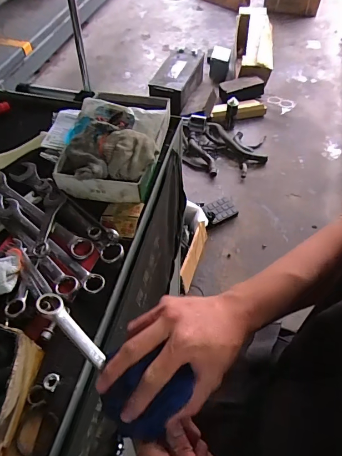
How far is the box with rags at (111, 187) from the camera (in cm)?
57.3
